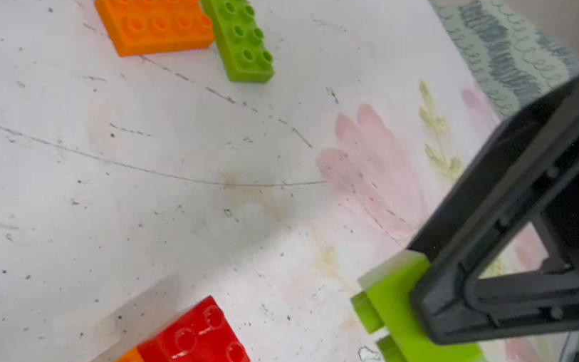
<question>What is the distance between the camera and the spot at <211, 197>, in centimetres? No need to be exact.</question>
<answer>It's 25 centimetres away.</answer>
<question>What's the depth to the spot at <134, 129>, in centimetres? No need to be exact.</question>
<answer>Looks like 24 centimetres.</answer>
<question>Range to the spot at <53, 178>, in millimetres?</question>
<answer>Roughly 201 millimetres.</answer>
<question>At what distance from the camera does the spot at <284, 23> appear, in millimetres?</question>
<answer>The camera is 367 millimetres from the spot at <284, 23>.</answer>
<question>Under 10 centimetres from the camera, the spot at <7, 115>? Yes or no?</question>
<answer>no</answer>
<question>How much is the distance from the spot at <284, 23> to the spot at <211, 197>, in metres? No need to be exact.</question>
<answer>Roughly 0.16 metres.</answer>
